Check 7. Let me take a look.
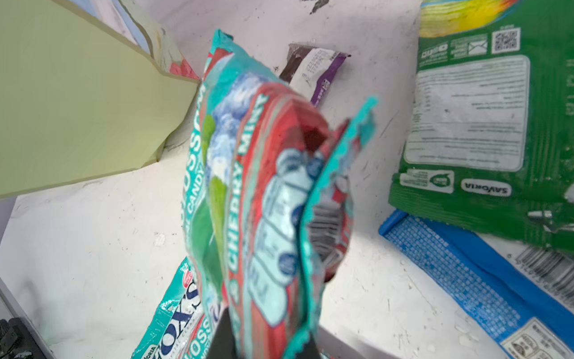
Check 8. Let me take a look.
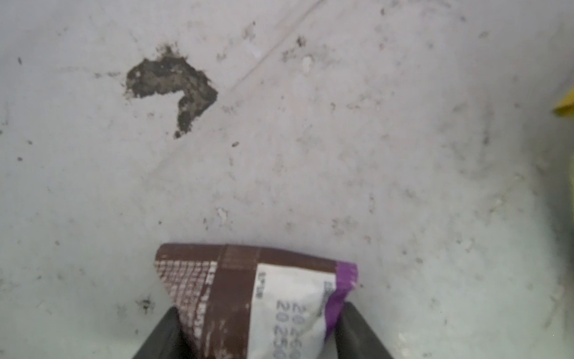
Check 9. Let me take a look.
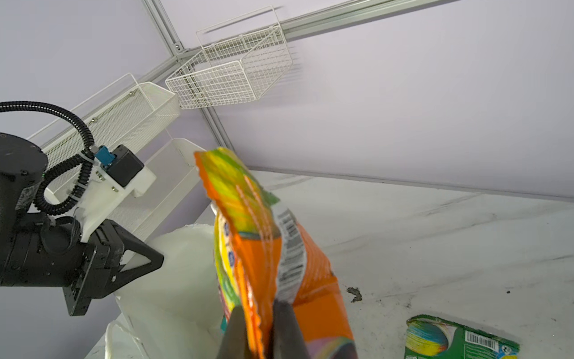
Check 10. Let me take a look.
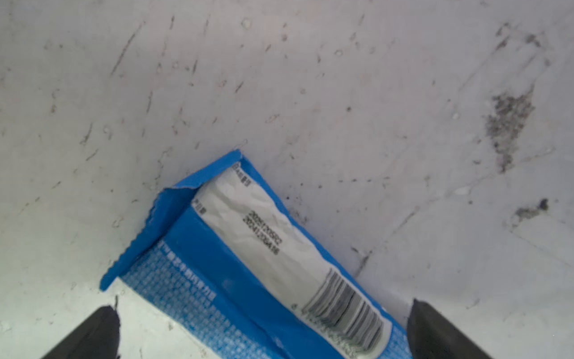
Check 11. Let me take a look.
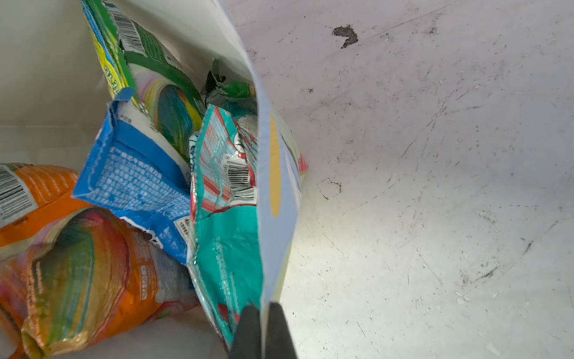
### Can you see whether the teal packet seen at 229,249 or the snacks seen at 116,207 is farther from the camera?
the teal packet

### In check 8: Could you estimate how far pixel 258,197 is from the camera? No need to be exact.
roughly 10cm

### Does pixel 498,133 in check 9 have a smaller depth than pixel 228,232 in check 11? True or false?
false

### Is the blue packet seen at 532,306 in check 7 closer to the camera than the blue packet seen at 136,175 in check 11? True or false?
false

